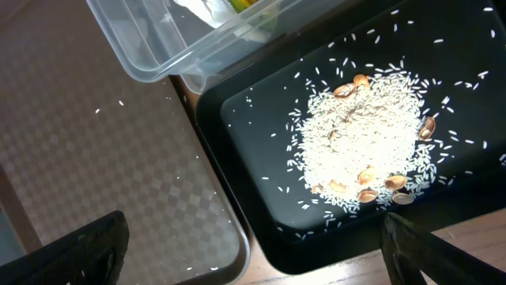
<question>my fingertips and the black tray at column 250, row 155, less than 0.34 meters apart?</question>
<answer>Yes.</answer>
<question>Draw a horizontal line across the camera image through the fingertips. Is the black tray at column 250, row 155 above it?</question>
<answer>Yes.</answer>
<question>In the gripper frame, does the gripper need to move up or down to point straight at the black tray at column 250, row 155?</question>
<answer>Down.</answer>
